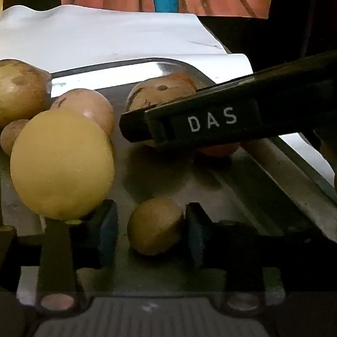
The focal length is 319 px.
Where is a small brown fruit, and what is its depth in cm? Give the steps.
Pixel: (154, 226)
Edge pixels: (155, 198), (155, 256)
Size in pixels = 256 - 198 = 58 px
True size ≈ 2.8 cm
Depth = focal length * true size / size in pixels = 319 * 2.8 / 58 = 15.4 cm
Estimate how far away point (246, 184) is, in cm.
19.2
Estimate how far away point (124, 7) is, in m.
0.774
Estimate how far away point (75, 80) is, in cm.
28.1
